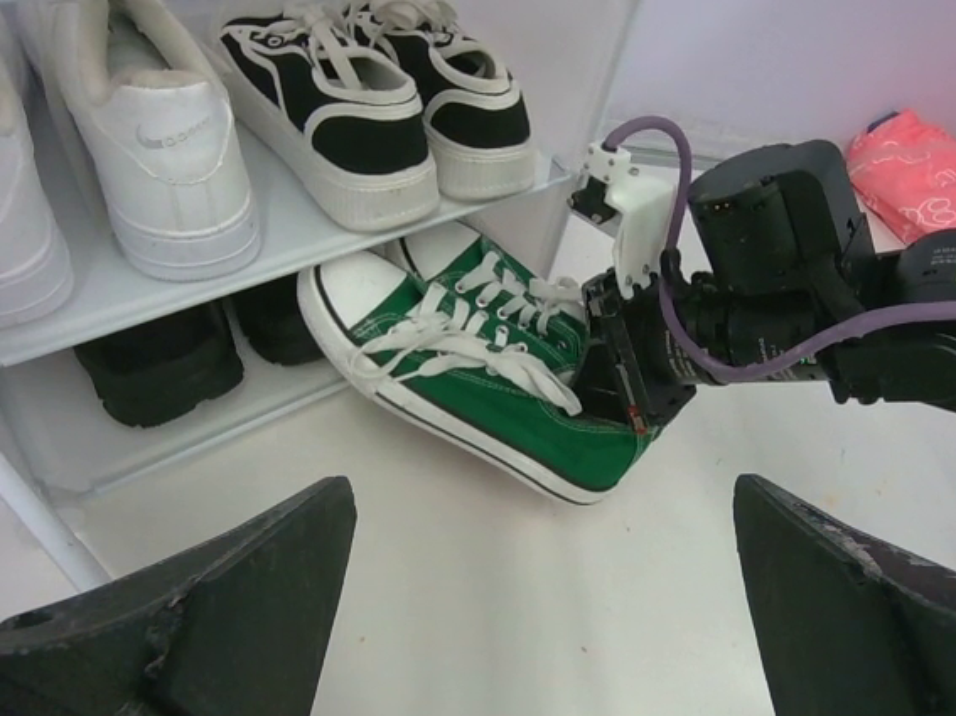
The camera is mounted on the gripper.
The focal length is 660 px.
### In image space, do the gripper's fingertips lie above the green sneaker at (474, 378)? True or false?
false

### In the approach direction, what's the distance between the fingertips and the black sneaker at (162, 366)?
roughly 207 mm

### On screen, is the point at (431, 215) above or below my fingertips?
above

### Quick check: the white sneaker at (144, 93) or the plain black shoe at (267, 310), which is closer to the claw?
the white sneaker

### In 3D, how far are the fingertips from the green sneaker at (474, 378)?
roughly 282 mm

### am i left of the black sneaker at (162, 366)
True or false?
false

